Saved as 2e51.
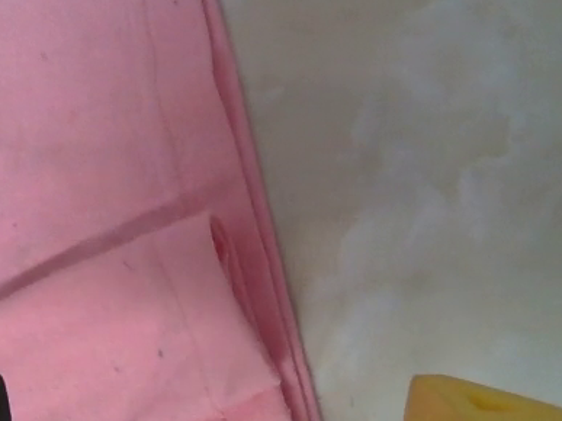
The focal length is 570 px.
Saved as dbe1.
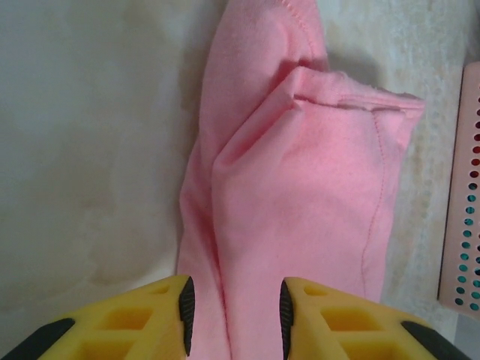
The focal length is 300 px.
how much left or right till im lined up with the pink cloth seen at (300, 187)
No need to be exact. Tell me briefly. Should be 1 in right.
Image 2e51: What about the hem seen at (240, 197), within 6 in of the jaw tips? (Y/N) Y
